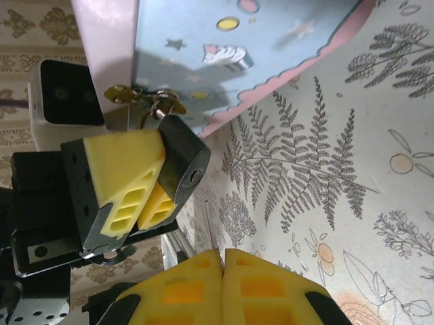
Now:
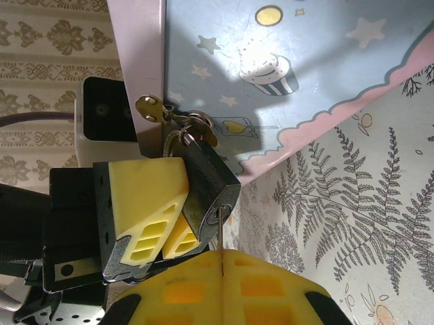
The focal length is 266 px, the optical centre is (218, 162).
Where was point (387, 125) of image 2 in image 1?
[312, 75]
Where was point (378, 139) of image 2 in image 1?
[306, 90]
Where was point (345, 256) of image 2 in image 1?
[289, 208]
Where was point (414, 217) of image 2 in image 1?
[341, 155]
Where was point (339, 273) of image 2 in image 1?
[285, 225]
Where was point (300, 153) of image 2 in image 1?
[241, 119]
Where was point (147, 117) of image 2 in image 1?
moved
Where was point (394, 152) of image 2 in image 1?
[320, 99]
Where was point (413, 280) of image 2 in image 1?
[345, 213]
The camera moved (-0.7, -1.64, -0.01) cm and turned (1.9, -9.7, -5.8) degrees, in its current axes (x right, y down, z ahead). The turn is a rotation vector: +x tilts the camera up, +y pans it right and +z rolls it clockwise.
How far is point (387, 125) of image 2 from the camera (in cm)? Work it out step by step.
In image 1: (312, 75)
Lens distortion: small
Corrected for the turn = (312, 75) rotated by (-1.9, 9.7, 5.8) degrees = (374, 91)
Parallax in y = 91 - 125 = -34 px
Pixels from centre = 91 - 162 = -71 px
Depth = (focal length * move down - pixels from centre * move ahead) / parallax = (266 * (-1.64) - (-71) * (-0.01)) / (-34) = (-436.24 - 0.71) / (-34) = -436.95 / (-34) = 12.9 cm
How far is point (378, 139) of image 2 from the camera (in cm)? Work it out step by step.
In image 1: (306, 90)
Lens distortion: small
Corrected for the turn = (306, 90) rotated by (-1.9, 9.7, 5.8) degrees = (366, 106)
Parallax in y = 106 - 139 = -33 px
Pixels from centre = 106 - 162 = -56 px
Depth = (focal length * move down - pixels from centre * move ahead) / parallax = (266 * (-1.64) - (-56) * (-0.01)) / (-33) = (-436.24 - 0.56) / (-33) = -436.8 / (-33) = 13.2 cm
